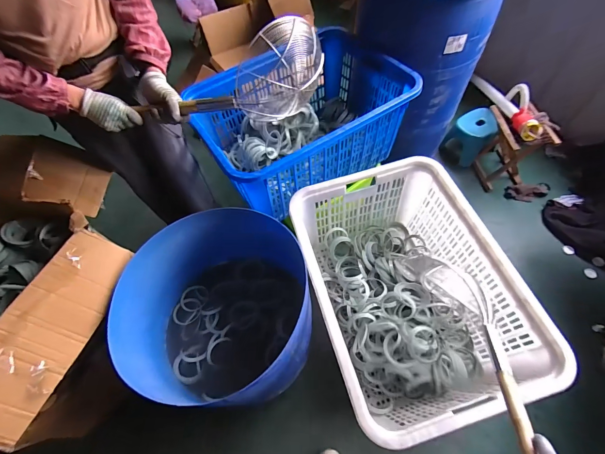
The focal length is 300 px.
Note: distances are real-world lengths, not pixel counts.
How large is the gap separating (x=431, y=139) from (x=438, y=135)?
1.81 inches

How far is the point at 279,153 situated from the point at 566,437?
1641 millimetres

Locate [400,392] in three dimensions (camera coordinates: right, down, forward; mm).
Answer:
(346, 586, 1078)

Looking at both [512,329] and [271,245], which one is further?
[271,245]

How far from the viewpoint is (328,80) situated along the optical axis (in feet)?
4.805

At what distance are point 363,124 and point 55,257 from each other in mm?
1060

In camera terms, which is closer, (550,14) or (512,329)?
(512,329)

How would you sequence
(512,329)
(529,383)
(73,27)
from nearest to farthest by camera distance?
(73,27) < (529,383) < (512,329)

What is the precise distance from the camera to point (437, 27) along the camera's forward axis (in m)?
1.076

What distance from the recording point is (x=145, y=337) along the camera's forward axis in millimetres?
1009

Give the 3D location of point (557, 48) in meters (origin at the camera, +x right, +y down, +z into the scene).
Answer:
(1.282, -0.896, 1.534)

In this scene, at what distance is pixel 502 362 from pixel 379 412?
542 mm

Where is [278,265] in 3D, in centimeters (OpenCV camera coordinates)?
(-9.4, 15.2, 121.4)

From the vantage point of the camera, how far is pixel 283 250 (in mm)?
1203

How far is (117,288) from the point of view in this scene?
913 mm

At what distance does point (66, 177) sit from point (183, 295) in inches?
22.83

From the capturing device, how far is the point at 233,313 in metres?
1.211

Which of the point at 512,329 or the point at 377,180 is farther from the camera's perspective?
the point at 377,180

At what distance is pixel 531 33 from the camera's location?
1609mm

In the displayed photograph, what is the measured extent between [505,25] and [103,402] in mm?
2647

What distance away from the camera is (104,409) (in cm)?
117.1

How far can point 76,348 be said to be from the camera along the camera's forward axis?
2.783ft

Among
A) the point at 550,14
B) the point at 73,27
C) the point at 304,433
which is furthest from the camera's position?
the point at 550,14
